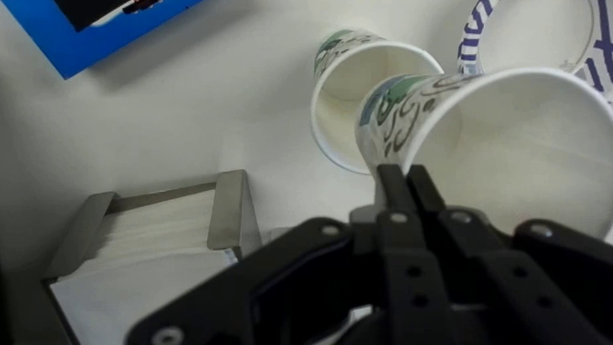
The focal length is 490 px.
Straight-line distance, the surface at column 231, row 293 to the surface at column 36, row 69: 35.2 cm.
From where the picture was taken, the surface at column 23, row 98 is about 38.4 cm away.
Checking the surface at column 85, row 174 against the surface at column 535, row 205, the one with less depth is the surface at column 535, row 205.
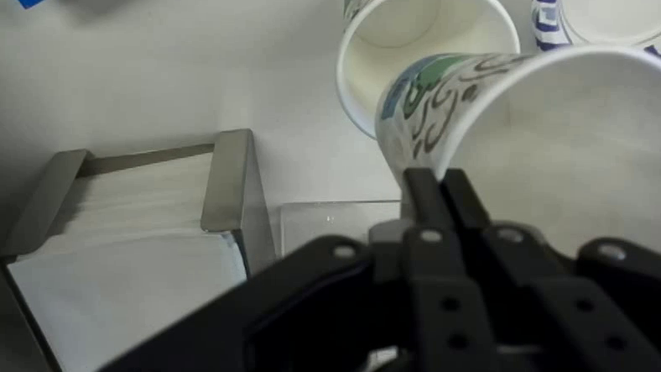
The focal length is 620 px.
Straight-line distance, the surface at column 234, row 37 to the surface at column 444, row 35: 13.3 cm.
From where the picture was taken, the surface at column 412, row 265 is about 11.6 cm away.
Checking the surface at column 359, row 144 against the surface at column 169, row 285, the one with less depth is the surface at column 169, row 285.
